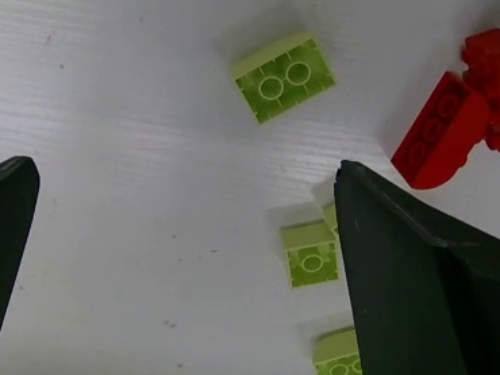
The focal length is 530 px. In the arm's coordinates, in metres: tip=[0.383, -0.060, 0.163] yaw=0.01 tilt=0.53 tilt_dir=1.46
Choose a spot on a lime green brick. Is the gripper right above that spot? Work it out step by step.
Lime green brick: at (284, 73)
Where the gripper would land: (170, 46)
Offset right in the image ≈ 0.058 m
Offset up in the image ≈ -0.011 m
Image right, in the arm's axes = (cos(yaw), sin(yaw)) = (cos(0.01), sin(0.01)) = (1.000, 0.010)
Image up, in the arm's axes = (-sin(yaw), cos(yaw)) = (-0.010, 1.000)
Move = offset right × image right + offset up × image up = 0.058 × (1.000, 0.010) + (-0.011) × (-0.010, 1.000) = (0.058, -0.010) m
Goal = tip + move = (0.383, -0.060) + (0.058, -0.010) = (0.441, -0.070) m
Distance to move = √(0.058² + (-0.010)²) = 0.059 m
Lined up (within 0.02 m)? 0.059 ≥ 0.02, so no
